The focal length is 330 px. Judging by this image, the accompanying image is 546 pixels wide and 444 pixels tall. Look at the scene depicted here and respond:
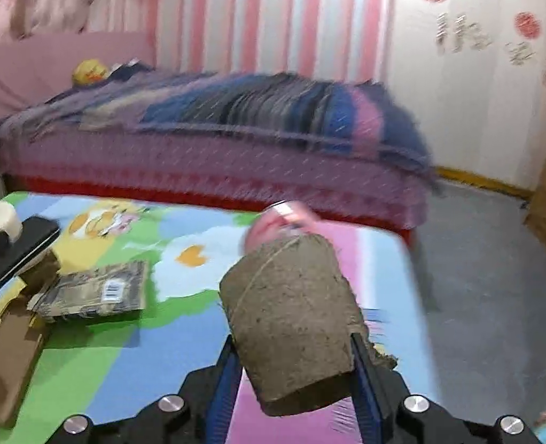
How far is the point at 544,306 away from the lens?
1009mm

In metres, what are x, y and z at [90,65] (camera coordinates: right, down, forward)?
(-1.368, -1.200, 1.995)

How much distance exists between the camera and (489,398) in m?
0.681

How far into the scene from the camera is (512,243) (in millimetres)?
1459

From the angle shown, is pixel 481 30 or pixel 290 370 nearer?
pixel 290 370

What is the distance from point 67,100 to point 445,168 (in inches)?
101.64

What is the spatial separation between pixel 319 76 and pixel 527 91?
5.781 ft

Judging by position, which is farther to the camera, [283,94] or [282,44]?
[282,44]

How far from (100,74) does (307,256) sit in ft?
8.533

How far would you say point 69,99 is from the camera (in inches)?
62.86

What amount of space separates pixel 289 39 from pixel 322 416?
117.97 inches

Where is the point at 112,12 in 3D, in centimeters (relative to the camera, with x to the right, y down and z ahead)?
(-146.2, -193.7, 228.6)

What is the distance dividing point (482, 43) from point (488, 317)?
192.7cm

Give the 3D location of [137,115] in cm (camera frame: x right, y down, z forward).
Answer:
(-51.5, -41.0, 113.2)

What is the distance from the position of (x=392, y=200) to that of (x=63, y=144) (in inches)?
52.22

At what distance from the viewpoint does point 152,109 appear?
114.6 centimetres

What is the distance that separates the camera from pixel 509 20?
1.574 metres

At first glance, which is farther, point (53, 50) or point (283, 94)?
point (53, 50)

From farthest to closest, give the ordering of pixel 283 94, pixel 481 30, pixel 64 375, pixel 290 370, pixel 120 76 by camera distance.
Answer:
pixel 120 76 → pixel 481 30 → pixel 283 94 → pixel 64 375 → pixel 290 370

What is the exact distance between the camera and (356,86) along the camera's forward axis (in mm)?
2125

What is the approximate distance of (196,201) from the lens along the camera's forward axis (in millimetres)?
1171

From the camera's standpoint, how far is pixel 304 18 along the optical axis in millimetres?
2498

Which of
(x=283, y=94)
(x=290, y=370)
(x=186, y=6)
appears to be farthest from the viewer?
(x=186, y=6)
